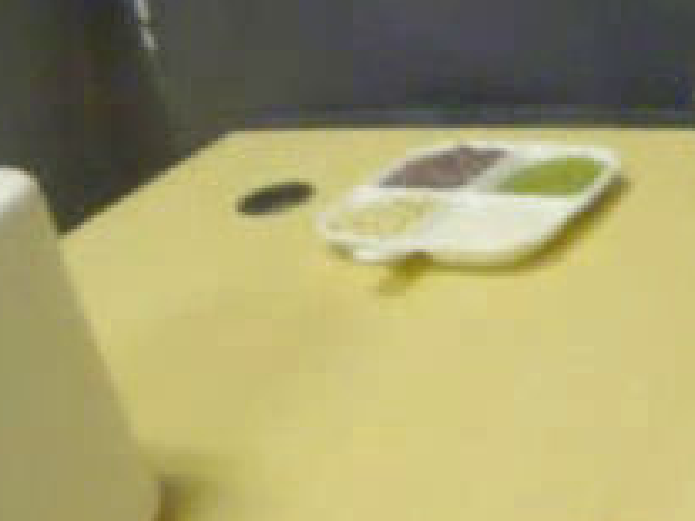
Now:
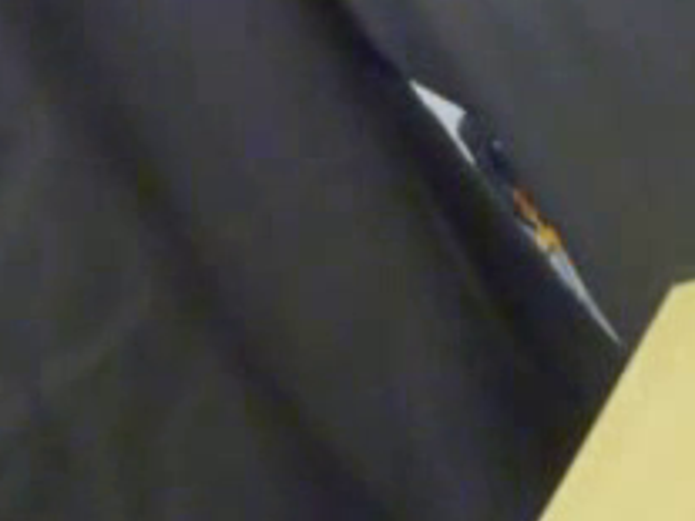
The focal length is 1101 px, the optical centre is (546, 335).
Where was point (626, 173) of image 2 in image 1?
[222, 23]
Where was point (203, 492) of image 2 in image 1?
out of view
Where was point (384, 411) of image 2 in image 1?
out of view
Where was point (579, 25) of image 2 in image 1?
out of view
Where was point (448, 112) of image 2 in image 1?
out of view
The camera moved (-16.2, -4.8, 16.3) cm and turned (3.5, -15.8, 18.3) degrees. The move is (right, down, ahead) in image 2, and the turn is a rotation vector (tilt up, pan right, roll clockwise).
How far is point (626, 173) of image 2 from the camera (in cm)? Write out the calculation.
Match in image 1: (222, 23)
Lens distortion: too large to triangulate
Depth: about 88.2 cm
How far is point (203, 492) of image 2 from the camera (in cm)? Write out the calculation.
Match in image 1: out of view, so can't triangulate
Depth: about 70.1 cm
